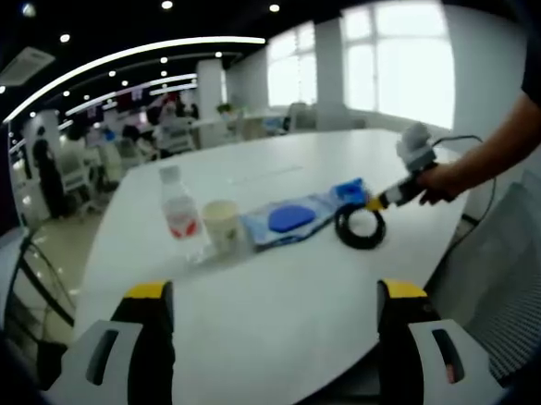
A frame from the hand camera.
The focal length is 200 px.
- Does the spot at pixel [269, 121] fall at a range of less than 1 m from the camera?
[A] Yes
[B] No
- B
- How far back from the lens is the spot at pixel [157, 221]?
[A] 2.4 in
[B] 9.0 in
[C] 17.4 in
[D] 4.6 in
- C
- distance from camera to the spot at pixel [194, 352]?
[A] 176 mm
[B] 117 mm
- A
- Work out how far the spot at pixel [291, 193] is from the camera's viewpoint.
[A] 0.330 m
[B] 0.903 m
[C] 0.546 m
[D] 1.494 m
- C
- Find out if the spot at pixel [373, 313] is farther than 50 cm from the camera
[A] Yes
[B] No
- B
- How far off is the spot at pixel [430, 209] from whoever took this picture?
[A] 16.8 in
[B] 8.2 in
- A
